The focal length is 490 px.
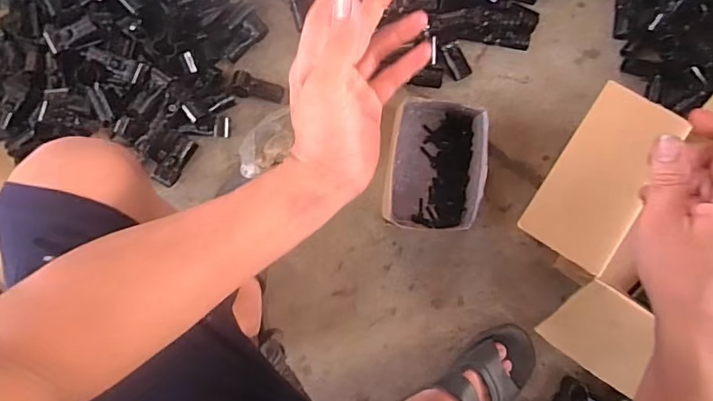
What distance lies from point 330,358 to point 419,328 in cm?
15.5

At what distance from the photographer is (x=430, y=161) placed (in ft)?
2.699

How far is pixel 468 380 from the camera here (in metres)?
0.778

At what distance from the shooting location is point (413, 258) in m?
0.829

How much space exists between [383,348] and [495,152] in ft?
1.244

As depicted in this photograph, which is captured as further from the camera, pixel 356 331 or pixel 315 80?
pixel 356 331

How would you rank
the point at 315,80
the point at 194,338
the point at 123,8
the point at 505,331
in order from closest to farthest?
the point at 315,80, the point at 194,338, the point at 123,8, the point at 505,331

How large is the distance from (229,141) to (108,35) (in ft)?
0.758

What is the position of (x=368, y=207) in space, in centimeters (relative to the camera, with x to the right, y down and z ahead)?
(2.0, 1.1, 81.6)

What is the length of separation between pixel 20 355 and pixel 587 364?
74.0 cm

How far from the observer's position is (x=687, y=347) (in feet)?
1.097

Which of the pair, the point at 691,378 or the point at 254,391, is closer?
the point at 691,378

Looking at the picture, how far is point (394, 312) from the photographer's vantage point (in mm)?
833

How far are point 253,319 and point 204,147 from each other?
0.936ft

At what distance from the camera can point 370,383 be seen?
0.833m

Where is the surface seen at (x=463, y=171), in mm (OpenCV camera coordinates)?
(179, -48, 812)

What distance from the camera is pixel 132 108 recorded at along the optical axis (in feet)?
2.457

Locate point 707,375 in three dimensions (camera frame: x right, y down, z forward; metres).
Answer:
(0.236, 0.117, 0.332)

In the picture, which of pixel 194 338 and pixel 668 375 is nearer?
pixel 668 375

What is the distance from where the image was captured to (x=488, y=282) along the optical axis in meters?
0.837

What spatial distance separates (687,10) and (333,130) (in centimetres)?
75.5

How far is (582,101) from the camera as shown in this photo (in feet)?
2.702

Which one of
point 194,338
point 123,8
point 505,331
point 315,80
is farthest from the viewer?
point 505,331
